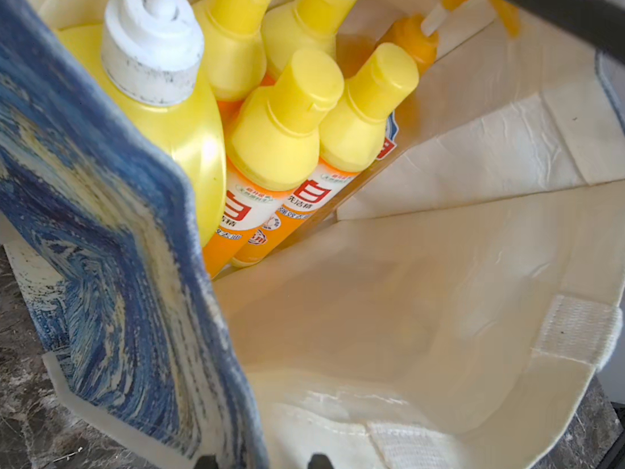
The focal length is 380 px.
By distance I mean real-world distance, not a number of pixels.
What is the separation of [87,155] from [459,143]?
0.28 meters

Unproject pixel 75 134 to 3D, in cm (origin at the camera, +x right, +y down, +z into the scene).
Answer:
(-5.8, -2.3, 8.8)

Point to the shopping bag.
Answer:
(429,303)

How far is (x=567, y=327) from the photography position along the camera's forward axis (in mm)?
227

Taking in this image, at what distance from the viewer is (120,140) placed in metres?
0.08

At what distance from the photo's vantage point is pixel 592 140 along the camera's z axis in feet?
0.84

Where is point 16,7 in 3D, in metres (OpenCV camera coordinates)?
(-0.056, -0.040, 0.067)

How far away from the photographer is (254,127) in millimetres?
188

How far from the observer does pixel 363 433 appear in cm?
13.4

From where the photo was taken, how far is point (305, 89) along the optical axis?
16.7cm

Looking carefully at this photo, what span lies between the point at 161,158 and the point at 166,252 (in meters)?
0.03

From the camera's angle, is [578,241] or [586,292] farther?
[578,241]

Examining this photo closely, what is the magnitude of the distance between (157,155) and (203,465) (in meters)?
0.07

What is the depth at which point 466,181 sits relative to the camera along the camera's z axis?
32.6 cm

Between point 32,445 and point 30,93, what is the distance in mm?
272

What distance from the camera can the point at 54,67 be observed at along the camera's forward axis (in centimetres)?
7.3

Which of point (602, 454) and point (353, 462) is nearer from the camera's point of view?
point (353, 462)

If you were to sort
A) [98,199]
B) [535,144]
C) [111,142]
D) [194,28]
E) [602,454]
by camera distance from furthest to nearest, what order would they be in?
[602,454], [535,144], [194,28], [98,199], [111,142]
